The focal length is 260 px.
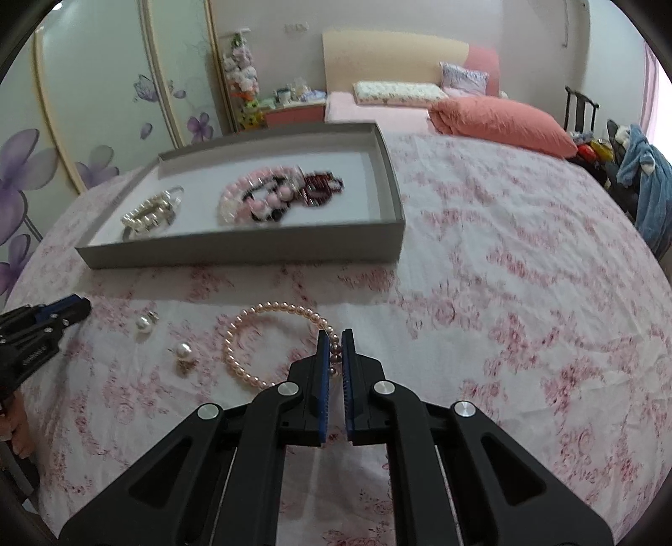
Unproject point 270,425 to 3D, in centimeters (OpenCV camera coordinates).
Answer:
(-1.8, 4.2, 6.1)

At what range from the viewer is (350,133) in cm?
29.1

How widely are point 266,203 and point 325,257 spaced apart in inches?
3.14

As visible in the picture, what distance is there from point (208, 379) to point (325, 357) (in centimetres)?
7.6

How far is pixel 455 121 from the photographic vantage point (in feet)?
2.962

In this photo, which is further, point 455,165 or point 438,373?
point 455,165

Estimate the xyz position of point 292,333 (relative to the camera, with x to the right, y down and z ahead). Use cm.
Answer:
(-2.5, 3.4, 14.2)

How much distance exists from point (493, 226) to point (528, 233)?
3.9cm

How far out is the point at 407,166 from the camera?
26.3 centimetres

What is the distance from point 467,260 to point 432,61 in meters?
2.207

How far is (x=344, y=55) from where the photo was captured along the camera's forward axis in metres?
1.479

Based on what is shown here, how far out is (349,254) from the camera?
0.541ft

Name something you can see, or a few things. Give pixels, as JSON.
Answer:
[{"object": "pink pearl bracelet", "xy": [269, 313]}]

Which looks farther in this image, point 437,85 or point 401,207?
point 437,85

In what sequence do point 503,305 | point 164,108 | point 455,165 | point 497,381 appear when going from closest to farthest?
point 497,381 → point 503,305 → point 455,165 → point 164,108

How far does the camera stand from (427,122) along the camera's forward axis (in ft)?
4.012

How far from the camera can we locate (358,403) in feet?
0.243

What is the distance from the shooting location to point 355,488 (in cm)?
8.6
